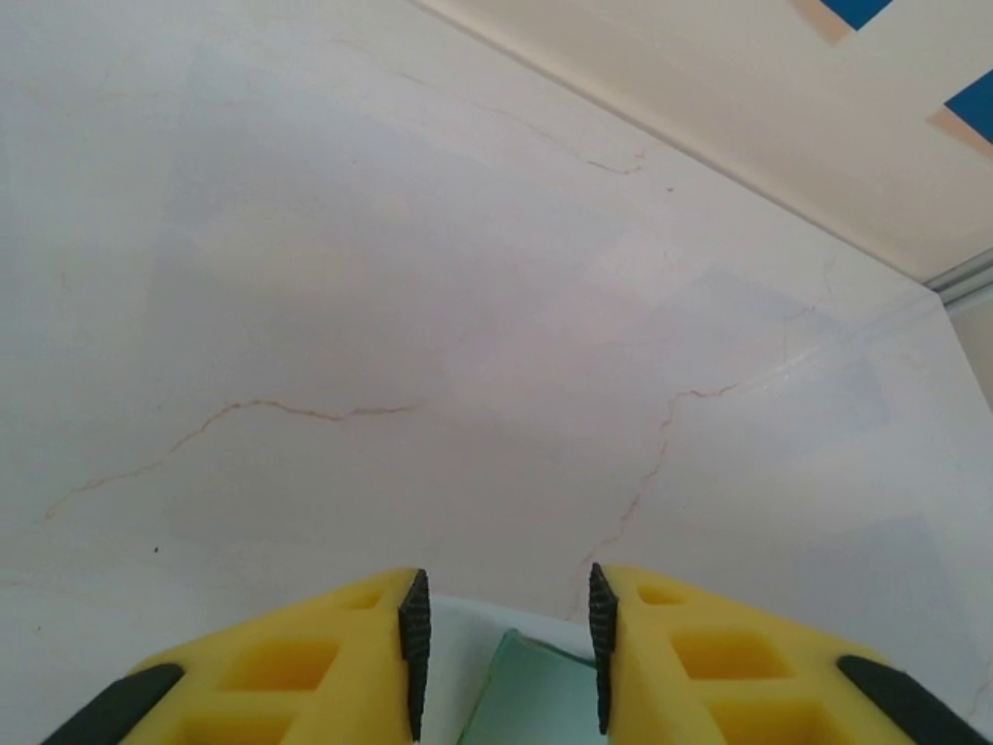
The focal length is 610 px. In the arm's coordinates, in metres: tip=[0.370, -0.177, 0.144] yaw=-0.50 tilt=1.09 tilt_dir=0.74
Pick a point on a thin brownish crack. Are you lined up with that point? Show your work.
Thin brownish crack: at (98, 481)
Where the gripper would land if it went straight down: (281, 670)
Gap right in the picture: about -0.064 m
Gap up in the picture: about 0.049 m
Picture right, in the arm's axes = (cos(yaw), sin(yaw)) = (cos(-0.50), sin(-0.50)) = (0.878, -0.479)
Picture up, in the arm's axes = (-sin(yaw), cos(yaw)) = (0.479, 0.878)
Move = gap right * picture right + gap up * picture up = -0.064 * (0.878, -0.479) + 0.049 * (0.479, 0.878) = (-0.033, 0.074) m
New position = tip + move = (0.370, -0.177) + (-0.033, 0.074) = (0.337, -0.103) m
Distance to move = sqrt((-0.033)^2 + 0.074^2) = 0.081 m
Lined up (within 0.02 m)? 0.081 >= 0.02, so no
